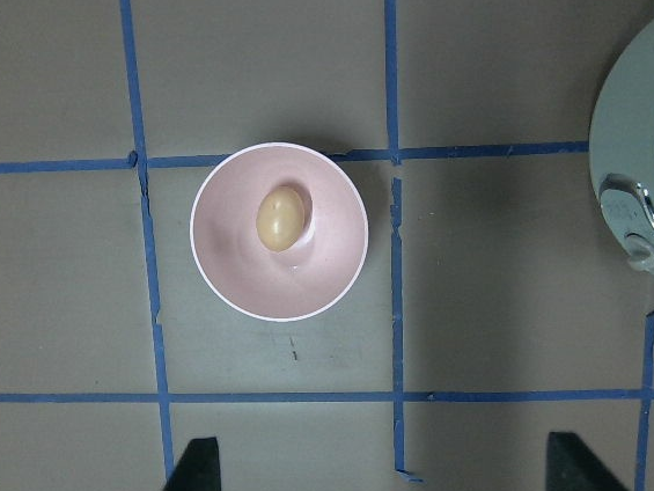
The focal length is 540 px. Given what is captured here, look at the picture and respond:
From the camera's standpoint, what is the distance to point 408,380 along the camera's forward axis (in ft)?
1.735

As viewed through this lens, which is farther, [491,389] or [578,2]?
[491,389]

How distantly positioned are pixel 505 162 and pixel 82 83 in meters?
0.398

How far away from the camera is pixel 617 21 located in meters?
0.465

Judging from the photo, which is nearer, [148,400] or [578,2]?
[578,2]

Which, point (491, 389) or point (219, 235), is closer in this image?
point (219, 235)

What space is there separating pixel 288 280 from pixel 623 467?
15.16 inches

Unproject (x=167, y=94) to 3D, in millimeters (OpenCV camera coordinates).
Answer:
(-148, -140, 503)

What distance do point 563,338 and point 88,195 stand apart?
1.570 ft

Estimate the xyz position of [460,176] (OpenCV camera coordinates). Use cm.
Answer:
(12.4, -6.4, 49.5)

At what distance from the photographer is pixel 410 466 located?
21.37 inches

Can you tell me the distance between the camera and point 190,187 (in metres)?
0.515

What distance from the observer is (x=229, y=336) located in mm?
535

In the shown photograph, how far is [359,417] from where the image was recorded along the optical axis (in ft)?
1.766

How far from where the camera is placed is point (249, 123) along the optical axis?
502mm

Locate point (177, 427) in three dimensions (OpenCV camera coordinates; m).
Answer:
(-0.154, 0.189, 0.554)

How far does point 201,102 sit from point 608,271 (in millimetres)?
412

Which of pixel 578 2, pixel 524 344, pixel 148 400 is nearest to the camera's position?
pixel 578 2

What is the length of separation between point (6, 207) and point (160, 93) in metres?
0.191

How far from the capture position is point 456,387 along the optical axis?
52.6 cm

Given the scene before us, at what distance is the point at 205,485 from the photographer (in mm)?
132

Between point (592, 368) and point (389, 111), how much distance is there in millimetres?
316

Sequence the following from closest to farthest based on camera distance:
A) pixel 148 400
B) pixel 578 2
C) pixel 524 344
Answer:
pixel 578 2
pixel 524 344
pixel 148 400
